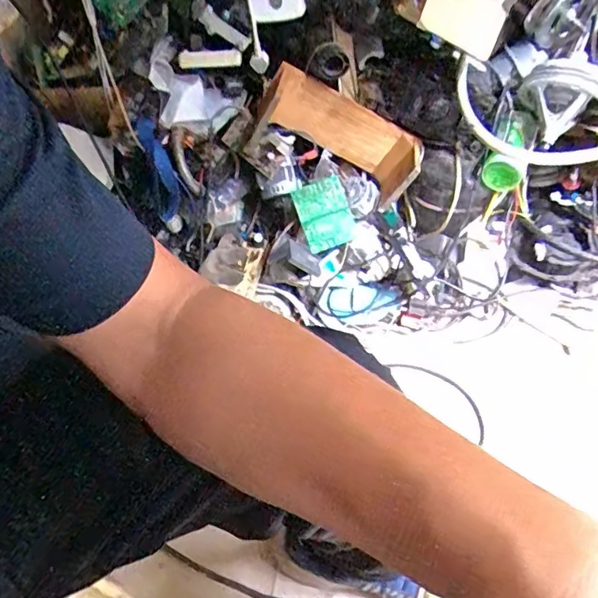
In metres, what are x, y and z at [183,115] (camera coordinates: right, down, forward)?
(-0.210, -0.332, 0.965)

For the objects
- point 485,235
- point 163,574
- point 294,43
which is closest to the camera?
point 163,574

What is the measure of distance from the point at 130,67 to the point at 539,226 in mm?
787

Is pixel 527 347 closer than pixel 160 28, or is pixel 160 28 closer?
pixel 160 28

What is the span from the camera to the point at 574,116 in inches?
35.45

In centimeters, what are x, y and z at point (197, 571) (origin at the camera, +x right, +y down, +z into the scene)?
(-14.3, 38.4, 75.4)

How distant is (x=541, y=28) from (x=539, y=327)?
52.2 centimetres

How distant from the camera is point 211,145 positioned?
1.02 m

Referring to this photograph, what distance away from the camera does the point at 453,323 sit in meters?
1.01

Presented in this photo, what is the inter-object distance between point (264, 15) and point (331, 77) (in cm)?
15.1

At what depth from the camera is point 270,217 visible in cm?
105.7

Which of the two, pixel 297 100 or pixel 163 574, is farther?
pixel 297 100

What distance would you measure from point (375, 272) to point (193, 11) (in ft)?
1.80

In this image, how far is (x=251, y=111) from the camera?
1018mm

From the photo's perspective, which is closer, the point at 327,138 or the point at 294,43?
the point at 294,43

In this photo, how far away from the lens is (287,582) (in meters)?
0.73

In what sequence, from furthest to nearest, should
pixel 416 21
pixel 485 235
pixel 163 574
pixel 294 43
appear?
pixel 485 235 → pixel 294 43 → pixel 416 21 → pixel 163 574

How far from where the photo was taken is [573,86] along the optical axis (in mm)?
837

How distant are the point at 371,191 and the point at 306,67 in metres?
0.25

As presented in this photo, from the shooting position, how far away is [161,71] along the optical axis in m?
0.92

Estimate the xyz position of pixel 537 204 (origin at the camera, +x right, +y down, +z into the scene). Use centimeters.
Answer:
(44.9, -17.8, 100.8)

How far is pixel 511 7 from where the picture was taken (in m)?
0.86

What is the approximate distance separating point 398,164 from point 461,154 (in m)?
0.12
